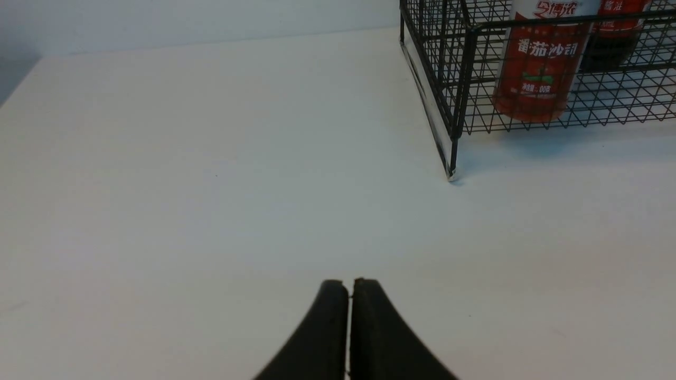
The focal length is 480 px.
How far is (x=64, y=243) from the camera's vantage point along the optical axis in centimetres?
33.1

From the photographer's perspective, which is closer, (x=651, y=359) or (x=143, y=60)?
(x=651, y=359)

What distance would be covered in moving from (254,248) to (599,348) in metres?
0.212

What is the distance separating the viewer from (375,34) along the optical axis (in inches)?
22.09

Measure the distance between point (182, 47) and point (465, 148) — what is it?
1.158 feet

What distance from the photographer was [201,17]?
53.7 centimetres

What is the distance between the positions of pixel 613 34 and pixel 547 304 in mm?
226

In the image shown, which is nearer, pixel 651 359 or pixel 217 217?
pixel 651 359

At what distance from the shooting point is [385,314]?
9.6 cm

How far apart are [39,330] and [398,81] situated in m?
0.364

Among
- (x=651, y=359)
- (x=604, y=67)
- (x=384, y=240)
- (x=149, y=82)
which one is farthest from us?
(x=149, y=82)

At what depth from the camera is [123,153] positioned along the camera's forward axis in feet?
1.335

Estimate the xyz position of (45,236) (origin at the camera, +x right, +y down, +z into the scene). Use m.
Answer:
(-0.207, 0.028, 0.337)

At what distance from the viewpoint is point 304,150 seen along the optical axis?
400mm

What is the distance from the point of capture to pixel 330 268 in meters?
0.306

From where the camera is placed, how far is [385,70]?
1.626ft

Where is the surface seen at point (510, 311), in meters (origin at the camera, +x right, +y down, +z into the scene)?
(0.099, 0.067, 0.277)

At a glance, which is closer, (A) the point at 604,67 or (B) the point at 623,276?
(B) the point at 623,276

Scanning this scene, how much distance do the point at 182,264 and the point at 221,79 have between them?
248 mm

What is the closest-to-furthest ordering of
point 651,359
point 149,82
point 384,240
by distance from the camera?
point 651,359 → point 384,240 → point 149,82

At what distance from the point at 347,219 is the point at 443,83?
129mm

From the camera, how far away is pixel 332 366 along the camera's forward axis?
0.077 m

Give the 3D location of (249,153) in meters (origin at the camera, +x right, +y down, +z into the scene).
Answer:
(-0.077, -0.036, 0.400)
